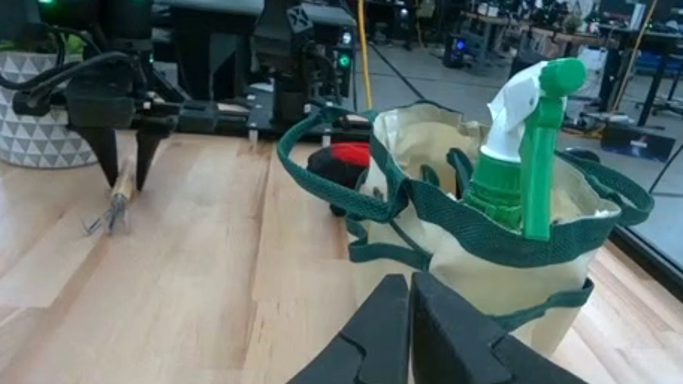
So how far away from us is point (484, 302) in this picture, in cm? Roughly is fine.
24

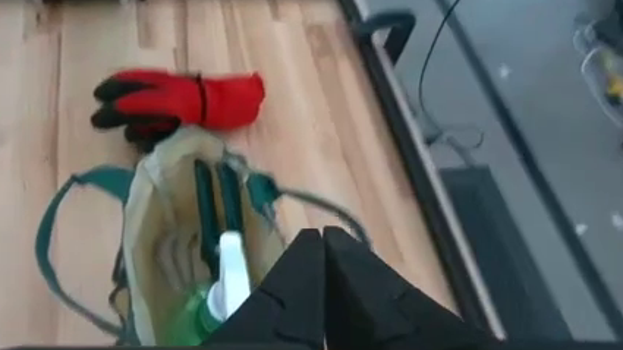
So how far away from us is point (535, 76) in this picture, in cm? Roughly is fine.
211

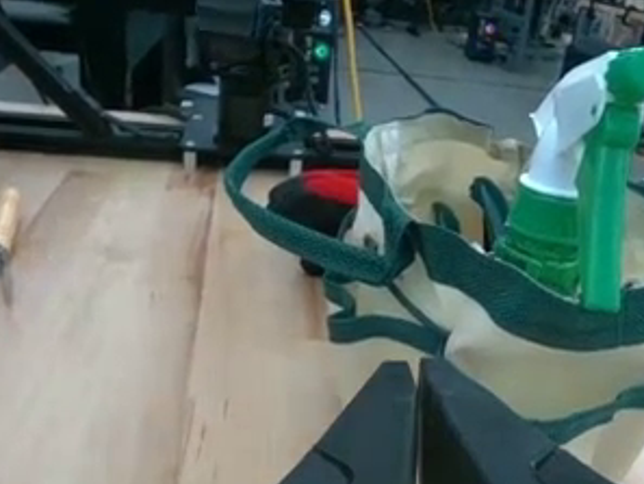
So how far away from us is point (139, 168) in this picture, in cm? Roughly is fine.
71

